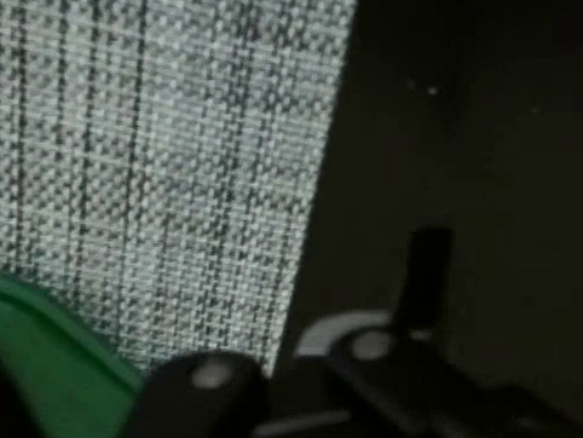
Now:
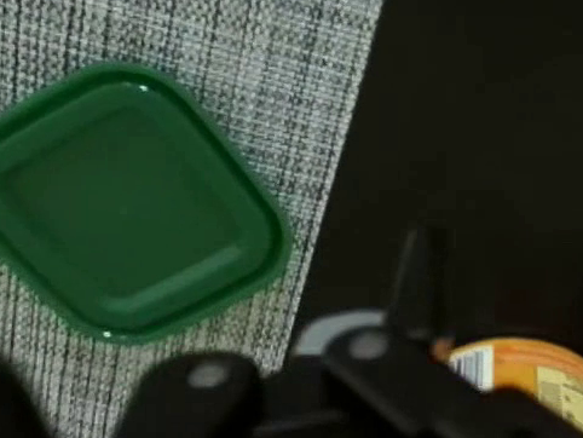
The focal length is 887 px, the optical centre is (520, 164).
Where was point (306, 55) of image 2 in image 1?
[216, 246]
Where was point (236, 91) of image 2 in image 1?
[124, 293]
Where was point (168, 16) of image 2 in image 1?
[15, 204]
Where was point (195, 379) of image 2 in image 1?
on the gripper
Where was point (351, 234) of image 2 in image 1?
out of view
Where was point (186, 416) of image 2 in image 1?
on the gripper
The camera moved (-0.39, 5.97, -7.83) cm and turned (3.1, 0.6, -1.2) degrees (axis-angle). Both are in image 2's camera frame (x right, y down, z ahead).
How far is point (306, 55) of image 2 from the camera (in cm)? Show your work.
In image 1: (216, 246)
Lens distortion: small
Without the rotation = (216, 246) rotated by (-3.1, -0.6, 1.2) degrees = (201, 289)
Parallax in y = 289 - 55 = 234 px
Pixels from centre = 289 - 164 = 125 px
Depth = (focal length · move down - pixels from centre · move ahead) / parallax = (887 · 5.97 - 125 · (-7.83)) / 234 = (5295.39 - (-978.75)) / 234 = 6274.14 / 234 = 26.8 cm
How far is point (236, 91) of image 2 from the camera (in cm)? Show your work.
In image 1: (124, 293)
Lens distortion: small
Without the rotation = (124, 293) rotated by (-3.1, -0.6, 1.2) degrees = (106, 335)
Parallax in y = 335 - 91 = 244 px
Pixels from centre = 335 - 164 = 171 px
Depth = (focal length · move down - pixels from centre · move ahead) / parallax = (887 · 5.97 - 171 · (-7.83)) / 244 = (5295.39 - (-1338.93)) / 244 = 6634.32 / 244 = 27.2 cm
